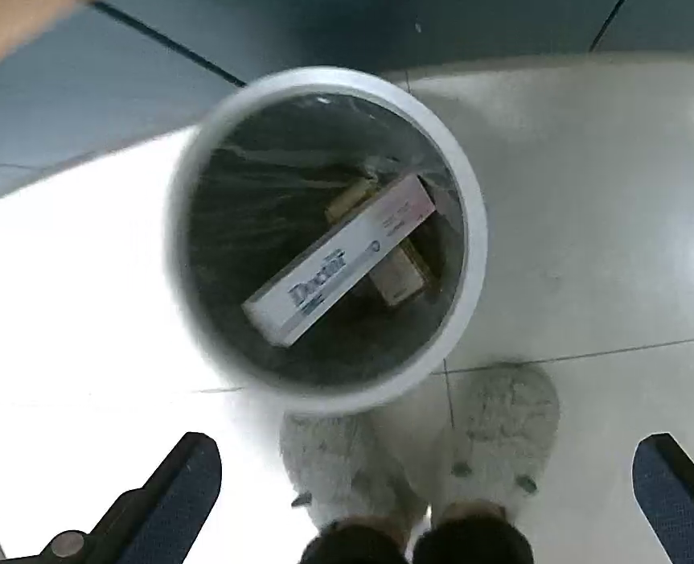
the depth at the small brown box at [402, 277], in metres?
About 0.485 metres from the camera.

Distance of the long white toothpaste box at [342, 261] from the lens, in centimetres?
It's 41.3 centimetres away.

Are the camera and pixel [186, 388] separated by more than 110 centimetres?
no

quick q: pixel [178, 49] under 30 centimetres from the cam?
no

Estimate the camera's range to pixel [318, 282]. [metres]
Estimated at 0.401 metres.

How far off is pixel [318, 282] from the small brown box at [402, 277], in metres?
Straight line: 0.114 metres.

